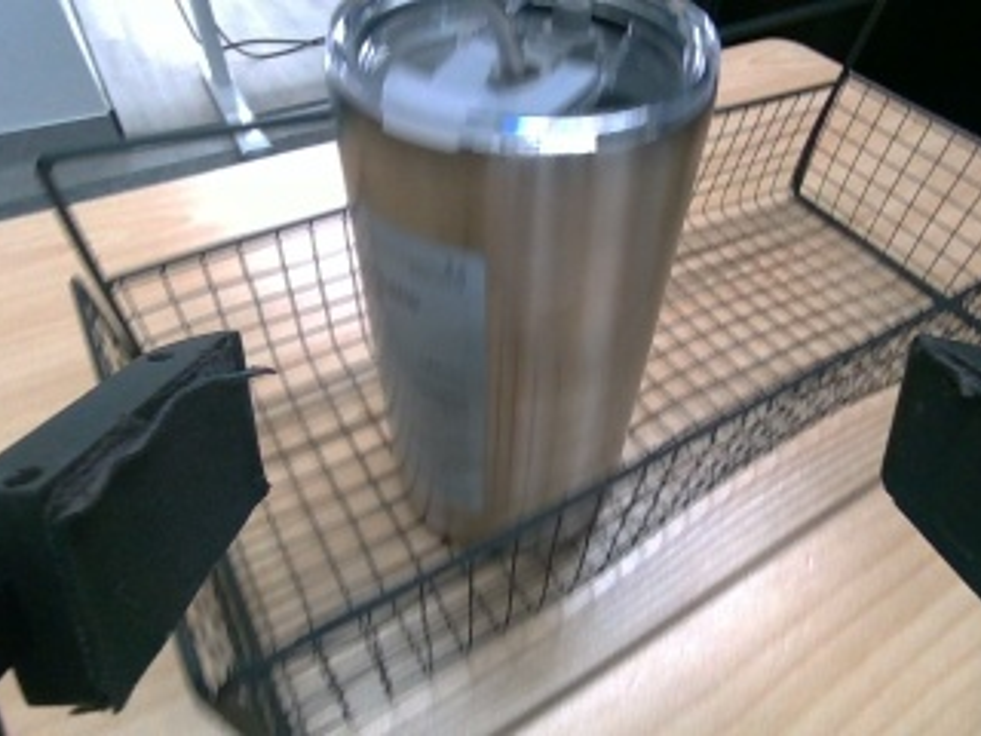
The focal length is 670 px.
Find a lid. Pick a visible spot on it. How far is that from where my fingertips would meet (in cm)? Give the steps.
Where the fingertips would meet: at (589, 380), depth: about 11.2 cm
Lid: at (541, 75), depth: about 14.4 cm
Ahead = object depth - fingertip depth = 14.4 - 11.2 = 3.2 cm
Right of the fingertips: about -0.8 cm
Down from the fingertips: about -6.6 cm
Total distance = sqrt(ahead^2 + right^2 + down^2) = sqrt(3.2^2 + (-0.8)^2 + (-6.6)^2) = 7.4 cm
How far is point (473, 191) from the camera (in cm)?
12.9
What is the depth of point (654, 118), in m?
0.130
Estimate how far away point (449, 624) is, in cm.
22.4
